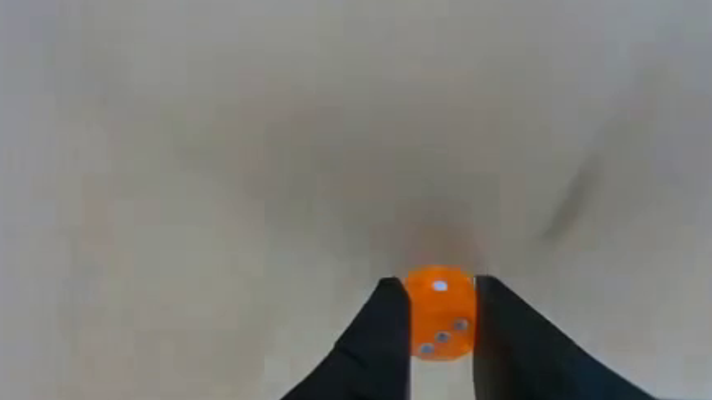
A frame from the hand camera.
### Tell me how far into the scene the spot at pixel 221,340 sits, measured from the camera.
about 16.7 centimeters

### Can you tell how far the spot at pixel 162,333 is from the camera?
about 16.8 centimeters

### Is the distance from the camera to the spot at pixel 275,382 smaller than the distance from the camera to the spot at pixel 621,195?
no

### Need depth of the spot at pixel 332,227 from the camera.
about 15.0 centimeters

### Please estimate how far the spot at pixel 275,382 lies from the spot at pixel 621,195.
about 12.0 centimeters

### What distance is the spot at pixel 508,183 from the camera at?
about 14.1 centimeters

### Find the depth of the spot at pixel 583,72.
about 12.9 centimeters

### distance the spot at pixel 162,333 and the spot at pixel 221,340
about 1.9 centimeters

